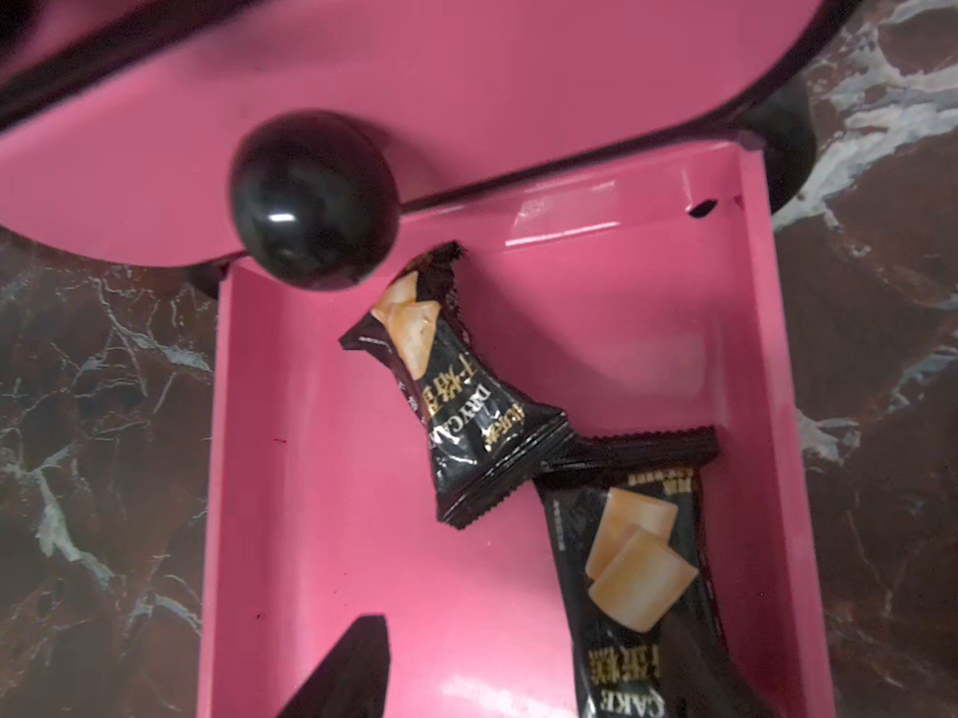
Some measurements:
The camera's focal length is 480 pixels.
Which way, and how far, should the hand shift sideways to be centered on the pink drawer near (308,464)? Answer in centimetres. Best guess: 8.1 cm to the left.
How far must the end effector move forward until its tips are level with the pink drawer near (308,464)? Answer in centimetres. About 8.3 cm along the axis.
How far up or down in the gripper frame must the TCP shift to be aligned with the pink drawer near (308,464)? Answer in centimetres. It's 2.3 cm down in the gripper's frame.
